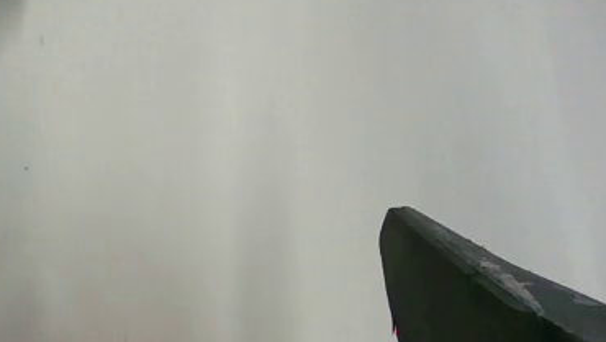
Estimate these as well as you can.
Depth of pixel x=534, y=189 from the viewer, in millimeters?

479 millimeters

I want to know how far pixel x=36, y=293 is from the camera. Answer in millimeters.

309 millimeters

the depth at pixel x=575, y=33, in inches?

21.8 inches

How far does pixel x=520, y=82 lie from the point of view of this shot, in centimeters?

50.8 centimeters

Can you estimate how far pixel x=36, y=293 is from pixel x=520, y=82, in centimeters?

35.2 centimeters

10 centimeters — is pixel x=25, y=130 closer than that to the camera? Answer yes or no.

no

